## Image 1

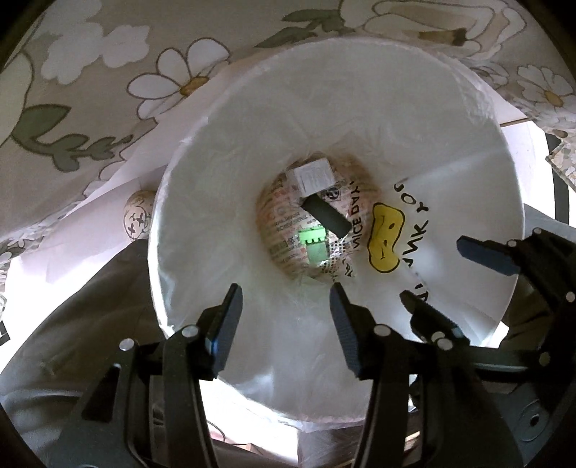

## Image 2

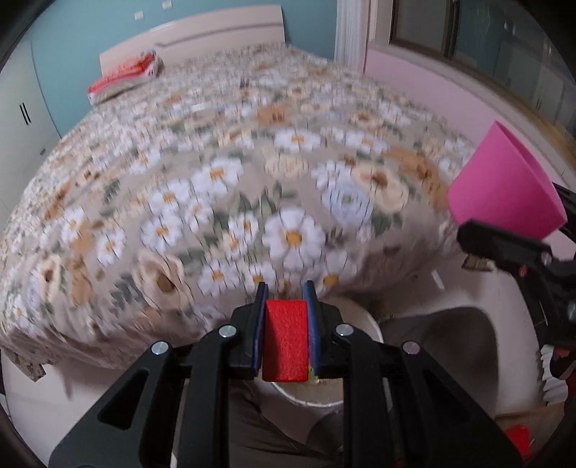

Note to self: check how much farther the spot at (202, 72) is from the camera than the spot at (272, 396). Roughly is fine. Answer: About 373 millimeters.
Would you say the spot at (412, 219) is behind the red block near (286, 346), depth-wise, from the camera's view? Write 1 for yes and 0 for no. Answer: 1
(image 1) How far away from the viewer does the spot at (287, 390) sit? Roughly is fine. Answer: About 123 millimeters.
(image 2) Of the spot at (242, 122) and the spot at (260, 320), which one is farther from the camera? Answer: The spot at (242, 122).
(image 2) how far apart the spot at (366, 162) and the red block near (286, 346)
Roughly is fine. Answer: About 310 millimeters.
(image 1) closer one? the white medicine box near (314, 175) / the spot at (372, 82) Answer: The spot at (372, 82).
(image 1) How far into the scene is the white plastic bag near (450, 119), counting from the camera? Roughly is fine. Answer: About 107 millimeters.
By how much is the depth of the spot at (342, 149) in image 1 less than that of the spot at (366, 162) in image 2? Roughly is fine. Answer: 56 millimeters.
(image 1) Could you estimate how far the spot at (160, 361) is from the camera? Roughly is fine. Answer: About 63 millimeters.
